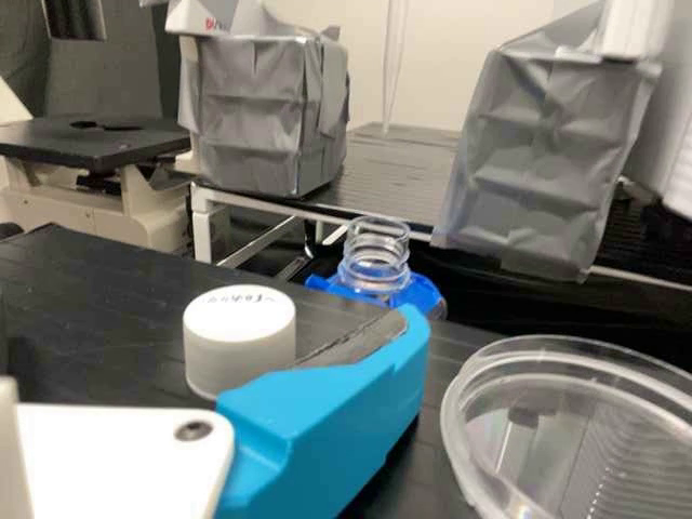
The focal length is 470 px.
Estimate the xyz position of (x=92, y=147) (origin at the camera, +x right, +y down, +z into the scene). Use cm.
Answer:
(-20.1, -9.0, 37.9)

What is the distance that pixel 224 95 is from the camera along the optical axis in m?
0.35

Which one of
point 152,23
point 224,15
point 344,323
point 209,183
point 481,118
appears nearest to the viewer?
point 344,323

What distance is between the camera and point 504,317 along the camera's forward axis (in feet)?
1.73

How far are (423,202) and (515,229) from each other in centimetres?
11.0

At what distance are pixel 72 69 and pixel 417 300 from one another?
988 mm

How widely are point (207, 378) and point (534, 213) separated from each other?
212 millimetres

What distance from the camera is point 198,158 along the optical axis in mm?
390

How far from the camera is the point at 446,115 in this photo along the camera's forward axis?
2.646 feet

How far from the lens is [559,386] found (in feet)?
0.56

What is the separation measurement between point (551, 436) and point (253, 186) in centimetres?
27.4

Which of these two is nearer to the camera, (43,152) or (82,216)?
(43,152)

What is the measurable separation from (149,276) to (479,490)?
0.18m

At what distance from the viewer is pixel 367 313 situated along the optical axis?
0.22m

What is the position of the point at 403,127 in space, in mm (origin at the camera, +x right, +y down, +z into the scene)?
(97, -224, 792)

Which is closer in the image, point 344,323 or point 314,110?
point 344,323

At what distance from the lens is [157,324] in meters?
0.20

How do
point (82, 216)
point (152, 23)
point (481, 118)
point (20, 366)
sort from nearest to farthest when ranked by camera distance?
1. point (20, 366)
2. point (481, 118)
3. point (82, 216)
4. point (152, 23)

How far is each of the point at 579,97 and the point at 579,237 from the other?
0.254 feet

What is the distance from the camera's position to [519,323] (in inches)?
20.52

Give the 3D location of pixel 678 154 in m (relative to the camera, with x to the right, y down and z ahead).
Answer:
(0.177, -0.057, 0.255)

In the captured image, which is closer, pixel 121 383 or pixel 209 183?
pixel 121 383

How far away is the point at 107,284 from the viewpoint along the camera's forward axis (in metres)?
0.23
